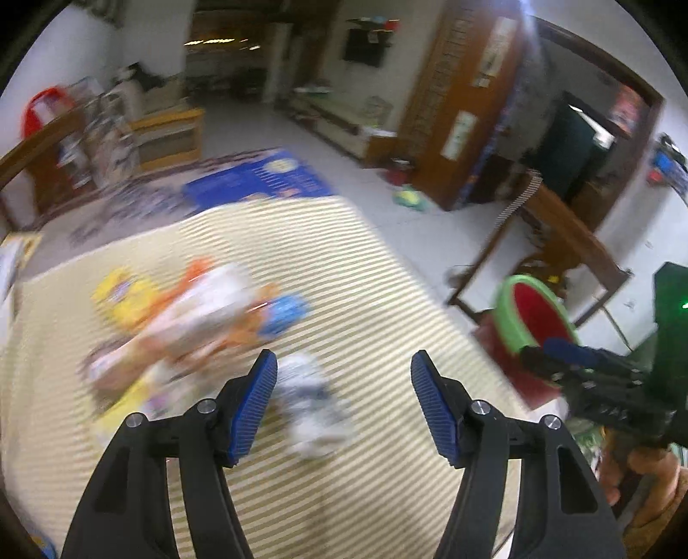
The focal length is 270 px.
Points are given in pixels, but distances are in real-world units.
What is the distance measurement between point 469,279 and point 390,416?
2.004ft

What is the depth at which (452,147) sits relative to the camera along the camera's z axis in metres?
1.923

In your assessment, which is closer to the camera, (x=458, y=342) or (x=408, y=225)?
(x=458, y=342)

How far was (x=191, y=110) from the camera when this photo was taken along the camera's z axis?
1.245m

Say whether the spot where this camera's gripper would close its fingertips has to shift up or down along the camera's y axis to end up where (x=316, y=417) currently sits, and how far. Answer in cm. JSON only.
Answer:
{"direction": "down", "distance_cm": 6.7}

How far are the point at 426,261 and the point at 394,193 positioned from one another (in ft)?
2.751

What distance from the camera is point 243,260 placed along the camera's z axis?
1.100 ft

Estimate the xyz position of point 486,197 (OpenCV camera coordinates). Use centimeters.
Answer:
(167.3, -108.4, 264.1)

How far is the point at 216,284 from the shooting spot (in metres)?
0.154

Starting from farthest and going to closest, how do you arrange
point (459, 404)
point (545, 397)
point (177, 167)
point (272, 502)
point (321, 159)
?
point (321, 159)
point (177, 167)
point (545, 397)
point (272, 502)
point (459, 404)

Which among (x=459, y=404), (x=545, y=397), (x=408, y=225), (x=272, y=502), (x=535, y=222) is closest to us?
(x=459, y=404)

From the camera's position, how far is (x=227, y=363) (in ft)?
0.780

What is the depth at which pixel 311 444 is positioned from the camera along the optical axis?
0.607ft

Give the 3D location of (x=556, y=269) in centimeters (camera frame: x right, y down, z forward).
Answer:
(57.8, -5.4, 54.7)

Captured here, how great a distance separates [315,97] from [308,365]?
3.673 metres

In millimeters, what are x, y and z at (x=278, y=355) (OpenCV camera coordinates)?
(-69, 69, 267)

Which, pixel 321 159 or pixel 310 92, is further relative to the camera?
pixel 310 92

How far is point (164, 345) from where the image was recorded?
141 millimetres

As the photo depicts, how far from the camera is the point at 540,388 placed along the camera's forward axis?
0.929 ft

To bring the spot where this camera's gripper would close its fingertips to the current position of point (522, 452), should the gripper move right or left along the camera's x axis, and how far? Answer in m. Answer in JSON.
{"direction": "right", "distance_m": 0.052}

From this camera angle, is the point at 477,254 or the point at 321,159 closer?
the point at 477,254

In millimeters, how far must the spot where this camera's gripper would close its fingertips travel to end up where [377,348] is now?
181

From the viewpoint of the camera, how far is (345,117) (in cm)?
240.1

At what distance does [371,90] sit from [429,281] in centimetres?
229.7

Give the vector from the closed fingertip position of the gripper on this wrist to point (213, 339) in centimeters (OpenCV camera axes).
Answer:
(-10.0, 0.4, 5.3)

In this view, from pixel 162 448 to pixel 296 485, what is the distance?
186mm

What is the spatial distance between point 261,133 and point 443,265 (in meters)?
2.400
